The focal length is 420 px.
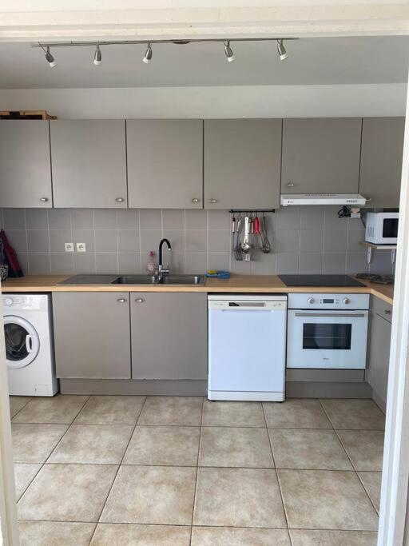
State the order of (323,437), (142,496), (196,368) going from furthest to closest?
(196,368) → (323,437) → (142,496)

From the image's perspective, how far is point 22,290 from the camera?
122 inches

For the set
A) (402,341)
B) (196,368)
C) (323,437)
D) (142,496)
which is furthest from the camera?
(196,368)

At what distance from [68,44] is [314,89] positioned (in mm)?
1948

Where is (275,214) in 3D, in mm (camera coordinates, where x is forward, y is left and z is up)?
(3512, -603, 492)

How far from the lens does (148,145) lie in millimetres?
3178

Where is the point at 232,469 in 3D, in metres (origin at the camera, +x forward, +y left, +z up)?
(2.36, -0.16, -1.11)

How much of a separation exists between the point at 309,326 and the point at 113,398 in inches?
63.3

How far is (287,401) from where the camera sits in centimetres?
318

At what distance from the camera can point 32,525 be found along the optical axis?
6.36 ft

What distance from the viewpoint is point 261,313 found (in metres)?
3.05

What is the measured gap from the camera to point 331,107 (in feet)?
11.2

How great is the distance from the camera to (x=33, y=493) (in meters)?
2.16

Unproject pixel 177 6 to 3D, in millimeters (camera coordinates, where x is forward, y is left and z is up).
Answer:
(1306, 84, 834)

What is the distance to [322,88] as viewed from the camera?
3406mm

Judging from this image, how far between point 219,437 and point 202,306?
920 mm

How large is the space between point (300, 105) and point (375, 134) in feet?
2.24

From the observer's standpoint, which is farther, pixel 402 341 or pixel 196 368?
pixel 196 368

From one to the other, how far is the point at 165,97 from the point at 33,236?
5.35 ft

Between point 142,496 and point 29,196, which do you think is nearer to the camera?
point 142,496

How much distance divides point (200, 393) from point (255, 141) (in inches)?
78.3

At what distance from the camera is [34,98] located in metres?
3.49

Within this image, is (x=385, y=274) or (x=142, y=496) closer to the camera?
(x=142, y=496)
